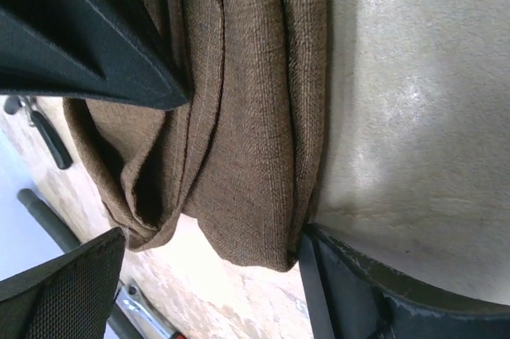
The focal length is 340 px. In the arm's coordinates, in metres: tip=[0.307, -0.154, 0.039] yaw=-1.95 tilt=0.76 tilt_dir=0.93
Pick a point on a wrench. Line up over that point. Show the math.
Wrench: at (158, 328)
Spot straight below the gripper: (222, 229)
Error right in the picture ≈ -0.118 m
Error up in the picture ≈ -0.250 m
Picture right, in the arm's axes = (cos(yaw), sin(yaw)) = (cos(-1.95), sin(-1.95)) = (-0.370, -0.929)
Picture up, in the arm's axes = (-sin(yaw), cos(yaw)) = (0.929, -0.370)
Move = error right × picture right + error up × picture up = -0.118 × (-0.370, -0.929) + (-0.250) × (0.929, -0.370) = (-0.189, 0.202) m
Goal = tip + move = (0.307, -0.154) + (-0.189, 0.202) = (0.118, 0.048) m
Distance to move = √((-0.189)² + 0.202²) = 0.277 m
Lined up before the move (within 0.02 m)? 0.277 ≥ 0.02, so no
